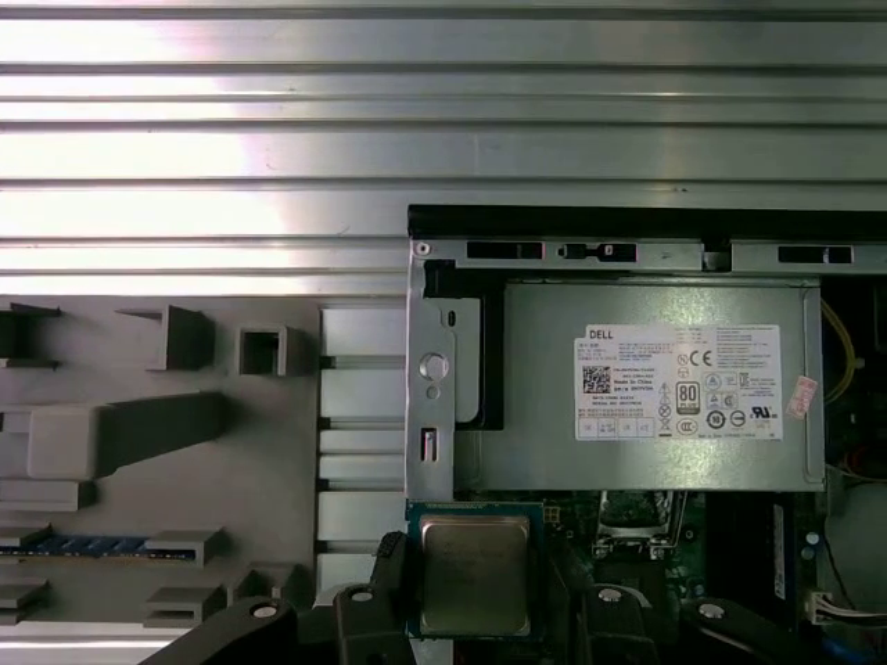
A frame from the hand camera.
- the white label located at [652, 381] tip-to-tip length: 7.7 centimeters
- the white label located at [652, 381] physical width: 4.0 centimeters
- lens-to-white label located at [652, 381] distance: 20.2 centimeters
